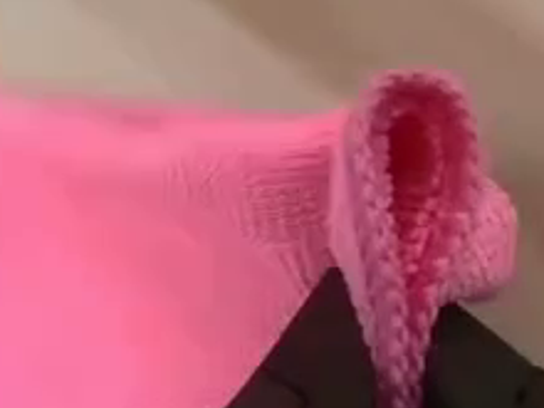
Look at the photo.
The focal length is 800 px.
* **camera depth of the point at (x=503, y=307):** 12 cm
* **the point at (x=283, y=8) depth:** 14 cm
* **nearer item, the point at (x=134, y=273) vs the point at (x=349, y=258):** the point at (x=349, y=258)
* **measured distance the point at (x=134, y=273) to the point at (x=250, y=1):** 5 cm
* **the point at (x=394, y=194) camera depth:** 11 cm
